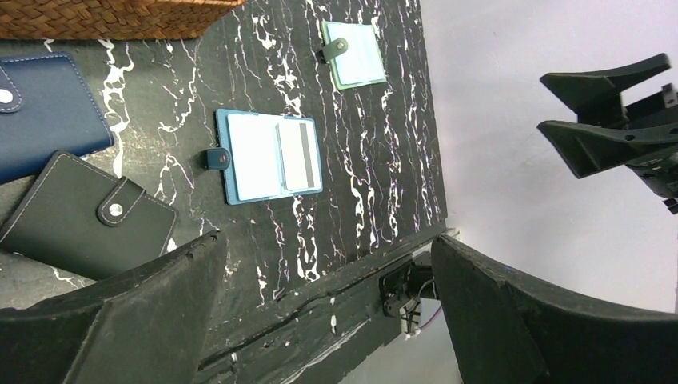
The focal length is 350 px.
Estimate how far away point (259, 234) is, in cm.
40.5
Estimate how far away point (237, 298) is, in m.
0.375
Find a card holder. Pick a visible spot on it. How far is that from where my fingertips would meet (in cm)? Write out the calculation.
Where the fingertips would meet: at (327, 236), depth: about 14.9 cm
Card holder: at (88, 224), depth: about 25.5 cm
Ahead = object depth - fingertip depth = 25.5 - 14.9 = 10.6 cm
Right of the fingertips: about -18.0 cm
Down from the fingertips: about 0.4 cm
Straight-line distance = sqrt(ahead^2 + right^2 + down^2) = sqrt(10.6^2 + (-18.0)^2 + 0.4^2) = 20.9 cm
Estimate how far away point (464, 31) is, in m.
0.811
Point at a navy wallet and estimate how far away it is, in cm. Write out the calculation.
Location: (53, 120)
Edge pixels: (25, 56), (54, 152)
Size in pixels = sqrt((54 - 25)^2 + (152 - 56)^2) = 100 px
Physical size: about 6.8 cm
Depth = focal length * physical size / size in pixels = 350 * 6.8 / 100 = 23.8 cm
